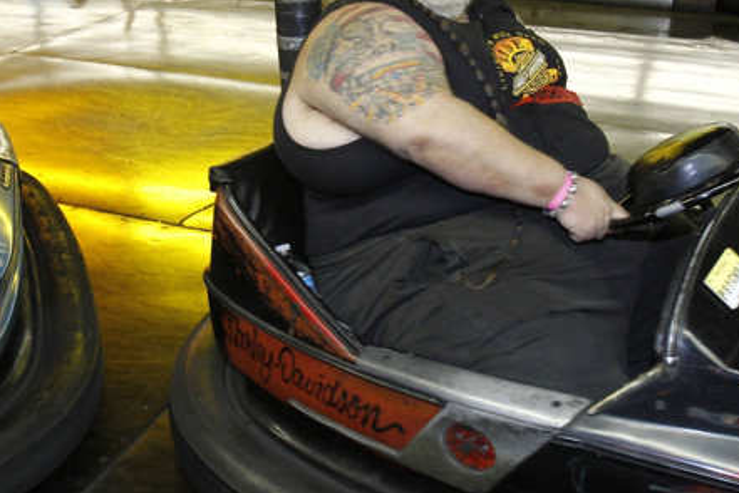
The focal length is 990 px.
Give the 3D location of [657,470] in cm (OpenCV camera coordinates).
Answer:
(35, 27, 125)

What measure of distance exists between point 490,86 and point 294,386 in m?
0.60

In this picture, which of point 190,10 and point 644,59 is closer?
point 644,59

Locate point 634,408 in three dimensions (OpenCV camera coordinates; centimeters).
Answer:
(33, 20, 129)

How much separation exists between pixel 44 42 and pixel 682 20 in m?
3.54

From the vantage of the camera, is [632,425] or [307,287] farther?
[307,287]

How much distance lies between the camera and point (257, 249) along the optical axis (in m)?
1.62

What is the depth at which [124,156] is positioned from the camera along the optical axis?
3461mm

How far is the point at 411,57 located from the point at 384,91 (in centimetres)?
8

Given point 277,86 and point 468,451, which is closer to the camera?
point 468,451

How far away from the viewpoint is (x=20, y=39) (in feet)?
16.7

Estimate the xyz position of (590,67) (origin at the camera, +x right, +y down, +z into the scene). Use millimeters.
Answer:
(1031, -839, 4643)

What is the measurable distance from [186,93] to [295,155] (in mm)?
2666

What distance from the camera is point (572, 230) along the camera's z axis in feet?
5.08

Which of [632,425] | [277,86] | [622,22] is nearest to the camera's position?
[632,425]

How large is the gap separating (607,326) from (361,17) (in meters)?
0.63

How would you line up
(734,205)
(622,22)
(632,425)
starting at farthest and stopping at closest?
1. (622,22)
2. (734,205)
3. (632,425)

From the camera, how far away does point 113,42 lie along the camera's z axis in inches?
197

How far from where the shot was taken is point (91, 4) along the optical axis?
19.6 ft

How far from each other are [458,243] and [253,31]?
3.97m

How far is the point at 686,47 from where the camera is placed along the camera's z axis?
507 centimetres

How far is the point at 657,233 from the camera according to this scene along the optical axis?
1.64 m

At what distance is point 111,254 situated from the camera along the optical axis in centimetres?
275
